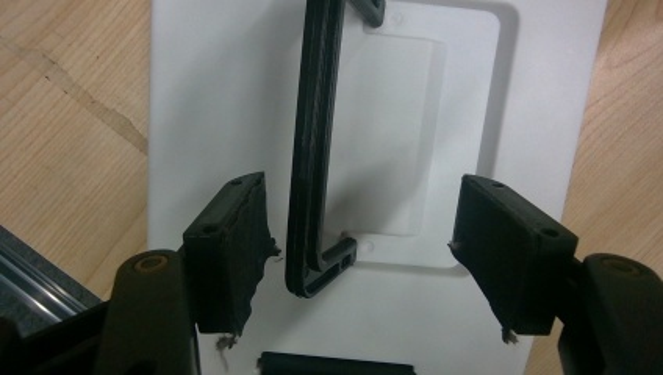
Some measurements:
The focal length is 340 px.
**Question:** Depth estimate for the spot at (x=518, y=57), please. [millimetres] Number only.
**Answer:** 136

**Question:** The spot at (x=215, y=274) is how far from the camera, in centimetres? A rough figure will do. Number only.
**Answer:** 7

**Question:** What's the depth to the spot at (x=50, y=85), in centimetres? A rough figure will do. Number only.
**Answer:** 16

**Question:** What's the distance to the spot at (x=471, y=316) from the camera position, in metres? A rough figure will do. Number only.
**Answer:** 0.15

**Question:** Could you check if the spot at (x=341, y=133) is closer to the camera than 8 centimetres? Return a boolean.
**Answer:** false

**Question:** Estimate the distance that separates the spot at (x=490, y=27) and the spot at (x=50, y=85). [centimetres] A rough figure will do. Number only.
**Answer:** 20

